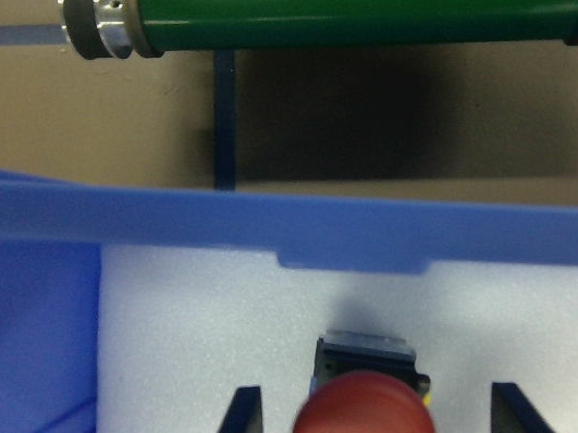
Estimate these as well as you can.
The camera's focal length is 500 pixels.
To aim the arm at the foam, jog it 7.0 cm left and 1.2 cm up.
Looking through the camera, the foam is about 21.3 cm away.
